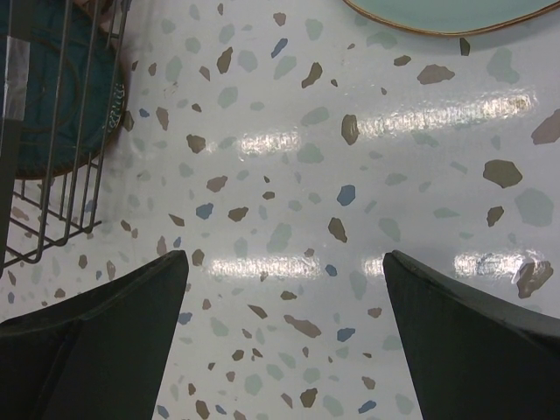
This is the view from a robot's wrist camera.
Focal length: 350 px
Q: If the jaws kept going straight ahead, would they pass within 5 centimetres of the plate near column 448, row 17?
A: no
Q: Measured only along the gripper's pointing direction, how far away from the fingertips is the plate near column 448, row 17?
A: 0.143 metres
